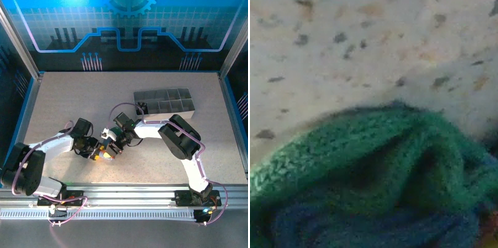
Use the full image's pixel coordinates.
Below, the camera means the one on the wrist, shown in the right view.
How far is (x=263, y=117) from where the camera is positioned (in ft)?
0.228

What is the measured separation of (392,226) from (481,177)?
1.7cm

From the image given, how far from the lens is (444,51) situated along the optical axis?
2.86 inches

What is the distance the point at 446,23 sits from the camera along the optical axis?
0.224 ft

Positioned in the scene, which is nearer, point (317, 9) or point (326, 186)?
point (317, 9)

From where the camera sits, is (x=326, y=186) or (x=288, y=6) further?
(x=326, y=186)

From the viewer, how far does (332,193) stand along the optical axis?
0.261 feet

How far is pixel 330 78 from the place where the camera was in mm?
68

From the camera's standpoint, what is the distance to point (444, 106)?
8.4cm

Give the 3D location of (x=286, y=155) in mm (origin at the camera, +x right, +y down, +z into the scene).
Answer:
(-14, 5, 74)

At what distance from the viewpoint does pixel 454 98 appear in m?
0.083

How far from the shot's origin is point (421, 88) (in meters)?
0.077

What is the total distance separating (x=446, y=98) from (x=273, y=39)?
0.034 m

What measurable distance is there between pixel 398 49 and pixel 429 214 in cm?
3.0

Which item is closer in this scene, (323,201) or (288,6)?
(288,6)

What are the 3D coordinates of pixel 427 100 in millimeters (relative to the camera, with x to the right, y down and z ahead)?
(9, -4, 80)
